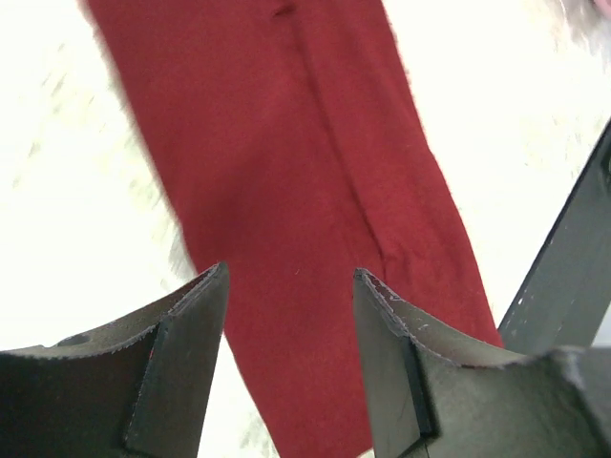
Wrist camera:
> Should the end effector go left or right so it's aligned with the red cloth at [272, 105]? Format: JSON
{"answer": "left"}
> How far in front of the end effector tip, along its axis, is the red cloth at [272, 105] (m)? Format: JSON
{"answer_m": 0.187}
